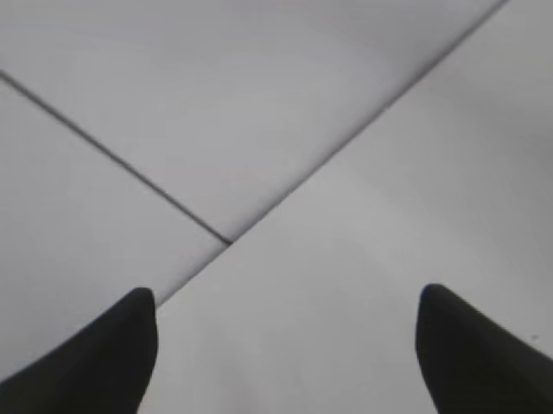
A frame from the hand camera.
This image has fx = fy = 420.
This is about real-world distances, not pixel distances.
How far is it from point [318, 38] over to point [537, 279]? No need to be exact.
Roughly 8 in.

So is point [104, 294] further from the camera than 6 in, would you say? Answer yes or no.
Yes.

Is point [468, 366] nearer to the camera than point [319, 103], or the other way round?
Point [468, 366].

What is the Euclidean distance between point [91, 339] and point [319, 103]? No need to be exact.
Roughly 11 in.

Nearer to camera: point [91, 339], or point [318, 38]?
Point [91, 339].

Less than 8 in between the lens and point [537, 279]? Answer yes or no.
No.

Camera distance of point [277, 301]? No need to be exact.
Roughly 12 in.

